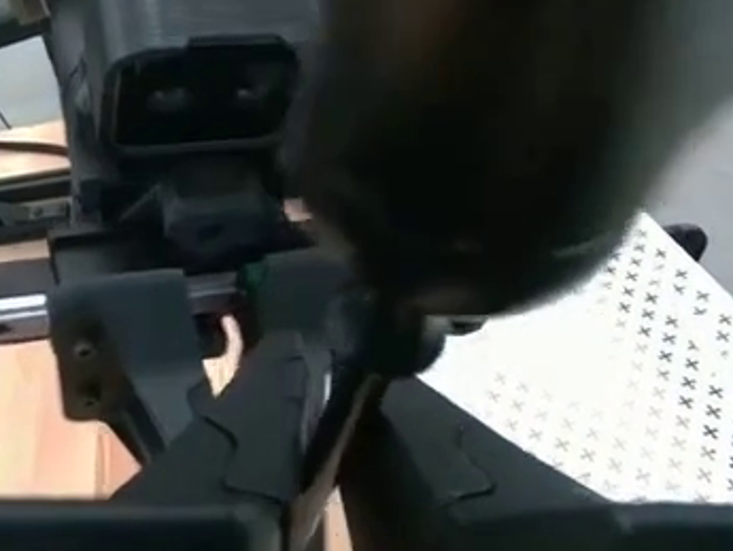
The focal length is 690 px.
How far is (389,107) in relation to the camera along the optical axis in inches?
2.39

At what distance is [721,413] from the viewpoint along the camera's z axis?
34.7cm

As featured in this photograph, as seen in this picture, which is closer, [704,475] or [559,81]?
[559,81]

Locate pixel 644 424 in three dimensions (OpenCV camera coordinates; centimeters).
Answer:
(12.4, 6.7, 34.2)

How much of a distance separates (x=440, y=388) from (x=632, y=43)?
30.8cm

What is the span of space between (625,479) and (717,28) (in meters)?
0.305

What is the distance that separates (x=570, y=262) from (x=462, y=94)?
0.065ft

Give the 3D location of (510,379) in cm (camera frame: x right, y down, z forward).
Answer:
(6.8, 5.0, 35.6)

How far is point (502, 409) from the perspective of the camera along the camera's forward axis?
0.344 meters

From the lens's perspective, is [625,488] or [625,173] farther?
[625,488]

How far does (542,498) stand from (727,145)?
223.7 centimetres

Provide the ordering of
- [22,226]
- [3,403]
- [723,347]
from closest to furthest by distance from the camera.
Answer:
1. [723,347]
2. [3,403]
3. [22,226]

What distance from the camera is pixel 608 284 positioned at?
15.60 inches

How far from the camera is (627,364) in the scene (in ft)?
1.191

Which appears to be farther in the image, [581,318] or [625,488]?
[581,318]

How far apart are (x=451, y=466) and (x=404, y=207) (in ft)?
0.079

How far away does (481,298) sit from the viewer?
0.068 m

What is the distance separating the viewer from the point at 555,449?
333mm

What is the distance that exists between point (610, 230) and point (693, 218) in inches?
77.54

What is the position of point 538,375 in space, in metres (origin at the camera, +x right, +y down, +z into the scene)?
(0.082, 0.048, 0.357)

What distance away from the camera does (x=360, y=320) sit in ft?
0.243

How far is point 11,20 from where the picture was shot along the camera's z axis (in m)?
0.753

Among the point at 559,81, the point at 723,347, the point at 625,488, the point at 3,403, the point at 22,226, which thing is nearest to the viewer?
the point at 559,81
